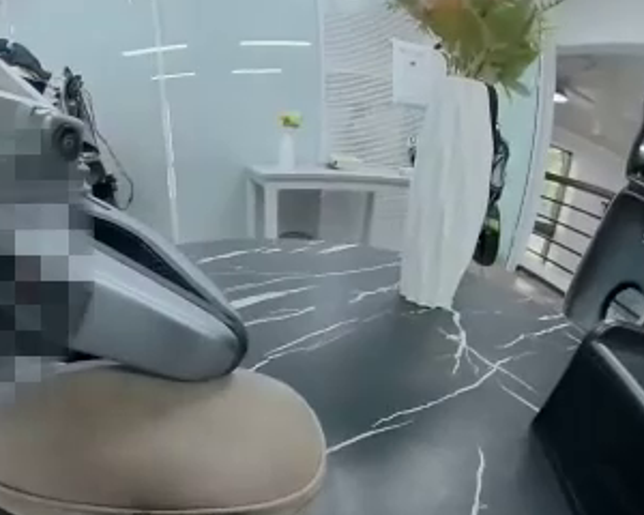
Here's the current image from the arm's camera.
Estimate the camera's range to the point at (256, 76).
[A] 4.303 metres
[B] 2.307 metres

B

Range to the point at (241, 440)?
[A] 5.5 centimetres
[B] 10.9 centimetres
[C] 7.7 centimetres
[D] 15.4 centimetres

B

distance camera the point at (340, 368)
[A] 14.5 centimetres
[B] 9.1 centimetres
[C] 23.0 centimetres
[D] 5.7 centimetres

C

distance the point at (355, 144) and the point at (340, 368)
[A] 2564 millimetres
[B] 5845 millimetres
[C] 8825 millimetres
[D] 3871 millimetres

A

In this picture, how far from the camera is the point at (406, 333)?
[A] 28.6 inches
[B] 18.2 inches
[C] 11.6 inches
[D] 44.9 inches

C

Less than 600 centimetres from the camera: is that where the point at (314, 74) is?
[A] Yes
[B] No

A

